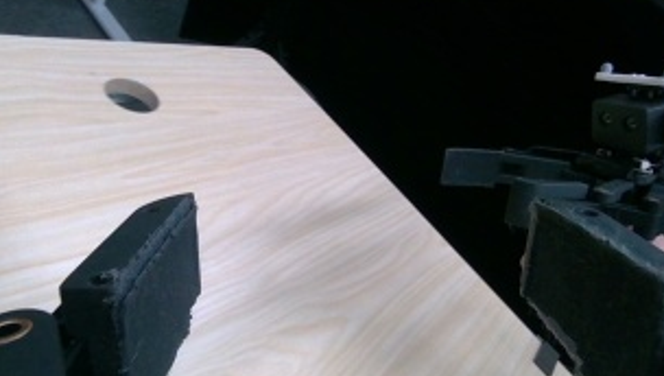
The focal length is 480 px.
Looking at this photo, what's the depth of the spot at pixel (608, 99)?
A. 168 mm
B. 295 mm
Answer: B
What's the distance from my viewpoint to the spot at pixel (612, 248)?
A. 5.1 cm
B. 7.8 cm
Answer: B
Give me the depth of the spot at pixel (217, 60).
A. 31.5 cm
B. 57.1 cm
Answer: B
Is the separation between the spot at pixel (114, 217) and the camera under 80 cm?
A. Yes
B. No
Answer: A
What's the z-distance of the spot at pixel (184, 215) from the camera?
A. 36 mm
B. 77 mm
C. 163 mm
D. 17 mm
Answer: B
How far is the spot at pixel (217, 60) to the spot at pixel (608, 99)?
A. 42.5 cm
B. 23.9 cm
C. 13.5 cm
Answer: A
